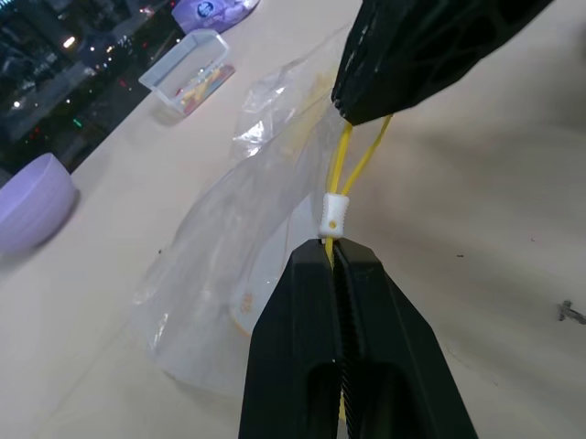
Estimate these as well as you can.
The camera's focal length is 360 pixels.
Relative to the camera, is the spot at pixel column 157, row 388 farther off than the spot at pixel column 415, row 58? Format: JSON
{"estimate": true}
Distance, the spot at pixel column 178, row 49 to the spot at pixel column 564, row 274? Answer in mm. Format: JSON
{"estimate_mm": 476}
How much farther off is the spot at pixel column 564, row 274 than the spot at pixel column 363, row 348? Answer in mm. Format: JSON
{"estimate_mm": 59}
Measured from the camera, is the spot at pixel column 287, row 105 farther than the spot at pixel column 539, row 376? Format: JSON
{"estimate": true}
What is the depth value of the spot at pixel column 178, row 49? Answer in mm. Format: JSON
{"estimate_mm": 457}
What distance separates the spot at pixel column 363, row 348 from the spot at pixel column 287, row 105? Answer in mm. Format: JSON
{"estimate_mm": 237}
